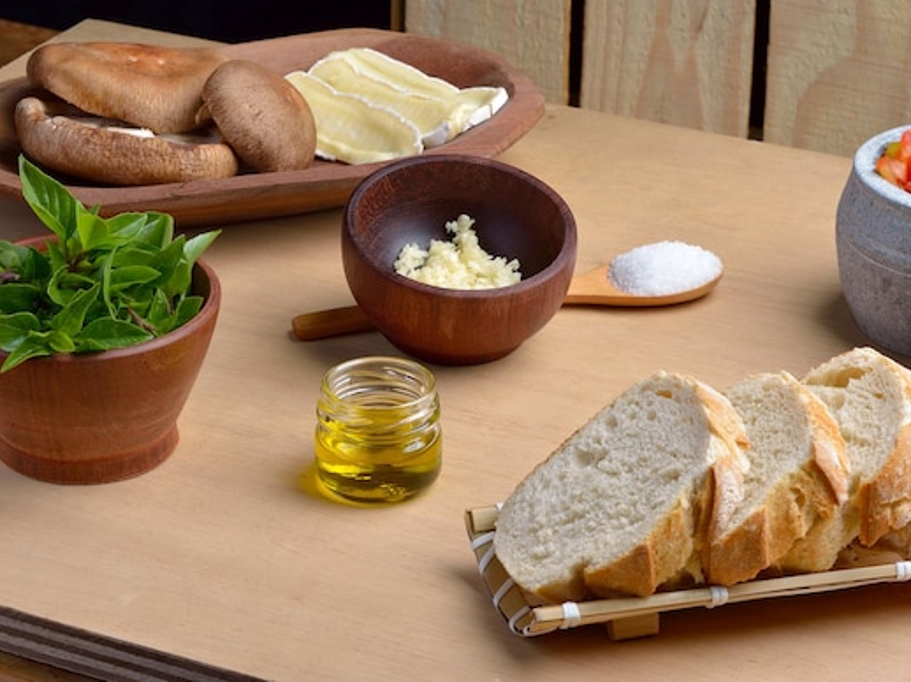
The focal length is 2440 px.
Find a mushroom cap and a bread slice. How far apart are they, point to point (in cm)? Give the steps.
Mushroom cap: at (116, 148), depth ≈ 101.7 cm
Bread slice: at (625, 494), depth ≈ 83.9 cm
Difference in the image plane ≈ 24.1 cm
Depth difference = 101.7 − 83.9 = 17.8 cm
Total distance = √(difference in the image plane² + depth difference²) = √(24.1² + 17.8²) = 30.0 cm
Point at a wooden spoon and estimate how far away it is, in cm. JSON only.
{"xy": [574, 296], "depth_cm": 101.6}
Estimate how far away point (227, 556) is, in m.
0.86
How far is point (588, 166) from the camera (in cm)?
114.9
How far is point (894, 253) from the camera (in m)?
0.97
